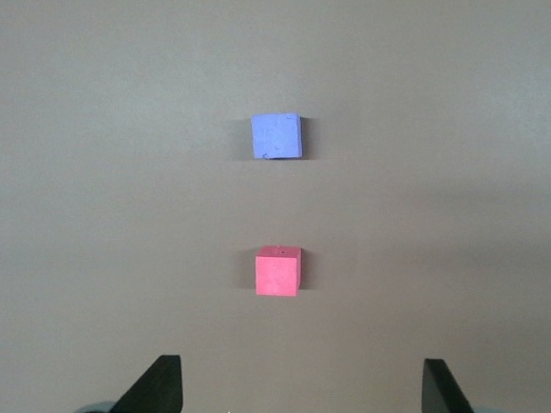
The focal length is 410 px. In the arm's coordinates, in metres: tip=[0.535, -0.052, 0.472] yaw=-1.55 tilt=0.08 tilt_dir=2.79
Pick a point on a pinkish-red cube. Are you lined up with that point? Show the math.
Pinkish-red cube: at (277, 272)
Going straight down, the gripper lands at: (330, 218)
Gap right in the image: about -0.078 m
Gap up in the image: about -0.070 m
Image right, in the arm's axes = (cos(yaw), sin(yaw)) = (cos(-1.55), sin(-1.55)) = (0.021, -1.000)
Image up, in the arm's axes = (-sin(yaw), cos(yaw)) = (1.000, 0.021)
Move = gap right * image right + gap up * image up = -0.078 * (0.021, -1.000) + (-0.070) * (1.000, 0.021) = (-0.072, 0.077) m
New position = tip + move = (0.535, -0.052) + (-0.072, 0.077) = (0.463, 0.025) m
Distance to move = sqrt((-0.072)^2 + 0.077^2) = 0.105 m
Lined up (within 0.02 m)? 0.105 >= 0.02, so no
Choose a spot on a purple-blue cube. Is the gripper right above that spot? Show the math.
Purple-blue cube: at (276, 136)
Going straight down, the gripper lands at: (330, 218)
Gap right in the image: about -0.069 m
Gap up in the image: about 0.122 m
Image right, in the arm's axes = (cos(yaw), sin(yaw)) = (cos(-1.55), sin(-1.55)) = (0.021, -1.000)
Image up, in the arm's axes = (-sin(yaw), cos(yaw)) = (1.000, 0.021)
Move = gap right * image right + gap up * image up = -0.069 * (0.021, -1.000) + 0.122 * (1.000, 0.021) = (0.121, 0.072) m
New position = tip + move = (0.535, -0.052) + (0.121, 0.072) = (0.656, 0.020) m
Distance to move = sqrt(0.121^2 + 0.072^2) = 0.141 m
Lined up (within 0.02 m)? 0.141 >= 0.02, so no
